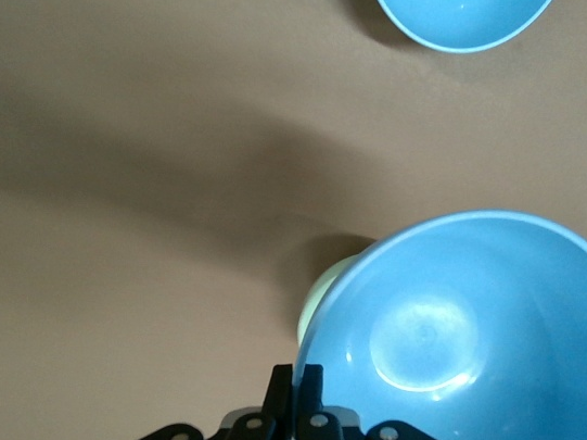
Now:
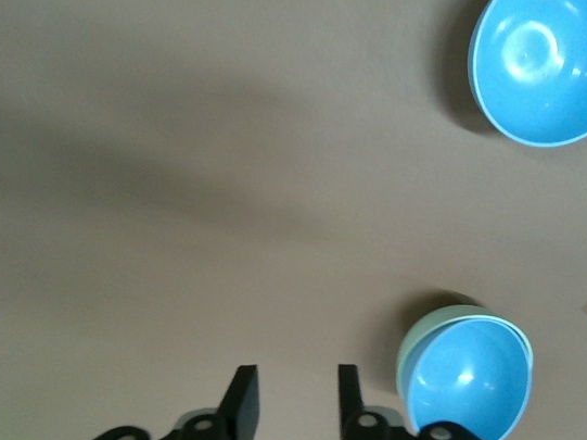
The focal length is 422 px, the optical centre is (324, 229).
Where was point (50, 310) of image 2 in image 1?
out of view
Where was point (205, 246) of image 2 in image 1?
[69, 181]
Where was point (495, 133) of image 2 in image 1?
[409, 45]
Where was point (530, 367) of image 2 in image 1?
hidden
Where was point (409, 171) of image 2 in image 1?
[308, 90]
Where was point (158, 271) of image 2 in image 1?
[15, 211]
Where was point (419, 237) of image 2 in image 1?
[326, 172]
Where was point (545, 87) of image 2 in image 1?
out of view
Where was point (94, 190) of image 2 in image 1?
out of view
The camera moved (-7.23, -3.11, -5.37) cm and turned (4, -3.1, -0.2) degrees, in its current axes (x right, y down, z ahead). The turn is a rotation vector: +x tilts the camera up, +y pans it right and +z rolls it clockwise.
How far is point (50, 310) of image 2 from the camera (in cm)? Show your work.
Same point in image 1: out of view, so can't triangulate
Estimated depth ≈ 41.2 cm
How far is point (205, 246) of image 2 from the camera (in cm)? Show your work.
Same point in image 1: (69, 181)
Lens distortion: small
With the camera's turn undone = (69, 181) rotated by (-4, 3.1, 0.2) degrees = (101, 211)
Shift in x = 101 - 205 = -104 px
Pixels from centre = 101 - 324 = -223 px
Depth = (focal length * move right - pixels from centre * move ahead) / shift = (422 * (-7.23) - (-223) * (-5.37)) / (-104) = (-3051.06 - 1197.51) / (-104) = -4248.57 / (-104) = 40.9 cm
